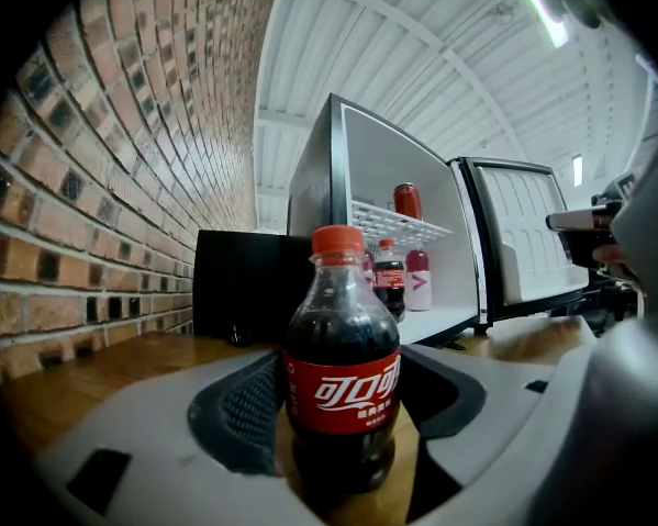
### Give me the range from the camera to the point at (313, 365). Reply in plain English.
It's roughly 63 millimeters from the lens.

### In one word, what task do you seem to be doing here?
Restocking

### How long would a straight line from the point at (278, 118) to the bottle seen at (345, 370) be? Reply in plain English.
Straight line: 2256 millimeters.

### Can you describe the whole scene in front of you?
A small fridge with its door open stands on a wooden surface beside a brick wall, with a few drinks inside it. A bottle of dark cola with a red cap and red label is in the foreground between my gripper's jaws. A white ceiling with lights is visible overhead.

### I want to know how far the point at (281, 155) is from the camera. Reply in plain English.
2134 millimeters or so.

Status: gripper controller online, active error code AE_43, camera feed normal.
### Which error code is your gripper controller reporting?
AE_43

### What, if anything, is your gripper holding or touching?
A cola bottle with a red cap

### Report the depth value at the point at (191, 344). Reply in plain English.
305 millimeters, roughly.

